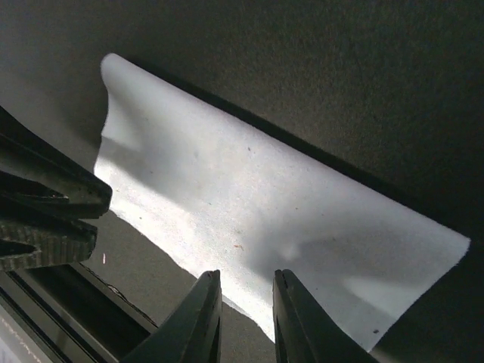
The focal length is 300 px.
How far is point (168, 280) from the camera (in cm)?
13.7
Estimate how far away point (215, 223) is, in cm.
11.6
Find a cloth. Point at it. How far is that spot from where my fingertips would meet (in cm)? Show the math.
Where the fingertips would meet: at (247, 285), depth ≈ 9.6 cm
Cloth: at (232, 202), depth ≈ 11.0 cm
Ahead = object depth - fingertip depth = 11.0 - 9.6 = 1.4 cm
Right of the fingertips ≈ -0.5 cm
Down from the fingertips ≈ -2.6 cm
Distance = √(ahead² + right² + down²) = √(1.4² + (-0.5)² + (-2.6)²) = 3.0 cm
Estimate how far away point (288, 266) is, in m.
0.103
